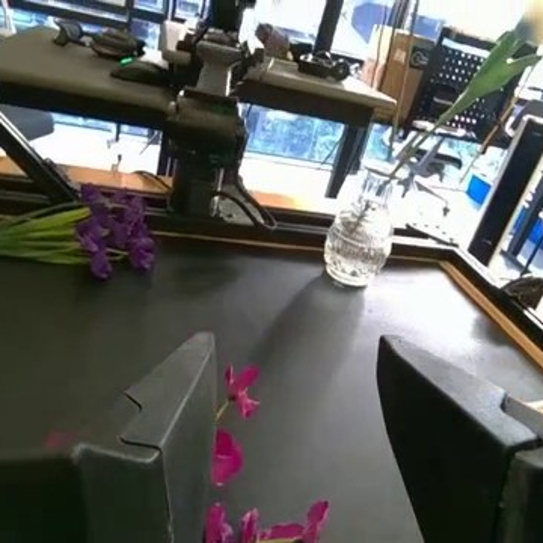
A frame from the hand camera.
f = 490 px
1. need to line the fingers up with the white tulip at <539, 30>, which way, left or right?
right
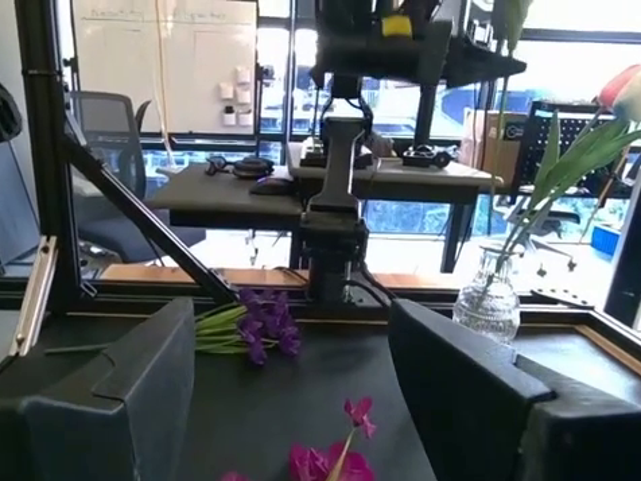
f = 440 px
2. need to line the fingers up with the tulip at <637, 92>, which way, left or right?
right
